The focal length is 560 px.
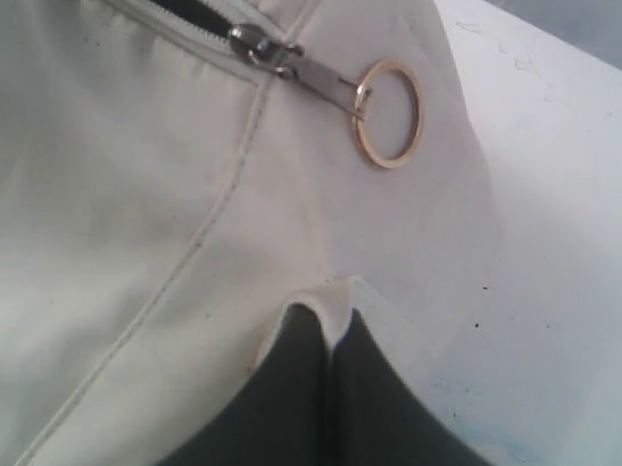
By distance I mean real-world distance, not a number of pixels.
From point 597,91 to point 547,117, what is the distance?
4.0cm

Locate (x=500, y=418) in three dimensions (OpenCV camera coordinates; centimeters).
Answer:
(9.9, 9.7, 29.8)

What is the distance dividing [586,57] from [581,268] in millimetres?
155

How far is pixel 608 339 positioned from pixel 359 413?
0.913 ft

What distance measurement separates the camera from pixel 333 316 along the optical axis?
0.111 meters

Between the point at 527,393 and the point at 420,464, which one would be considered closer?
the point at 420,464

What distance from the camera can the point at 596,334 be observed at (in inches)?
12.16

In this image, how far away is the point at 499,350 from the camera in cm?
31.0

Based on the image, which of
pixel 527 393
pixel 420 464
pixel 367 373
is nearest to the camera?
pixel 420 464

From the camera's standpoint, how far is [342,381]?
0.088 metres

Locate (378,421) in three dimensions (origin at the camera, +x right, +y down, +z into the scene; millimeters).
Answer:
(9, 25, 77)

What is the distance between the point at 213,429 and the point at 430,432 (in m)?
0.028

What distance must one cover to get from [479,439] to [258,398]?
0.247 m

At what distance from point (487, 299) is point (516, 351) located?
3.2 cm

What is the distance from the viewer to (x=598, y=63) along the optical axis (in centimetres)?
37.4

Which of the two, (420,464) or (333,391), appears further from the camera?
(333,391)

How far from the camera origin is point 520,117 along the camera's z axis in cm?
36.3

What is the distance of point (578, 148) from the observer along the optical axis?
1.153ft

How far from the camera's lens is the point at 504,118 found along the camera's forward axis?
36.4 centimetres

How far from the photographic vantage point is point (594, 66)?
0.374 meters

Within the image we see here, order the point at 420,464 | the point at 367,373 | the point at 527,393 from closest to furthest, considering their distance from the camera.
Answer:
the point at 420,464 → the point at 367,373 → the point at 527,393

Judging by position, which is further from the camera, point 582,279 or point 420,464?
point 582,279

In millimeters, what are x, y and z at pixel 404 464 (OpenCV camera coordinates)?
(11, 27, 67)
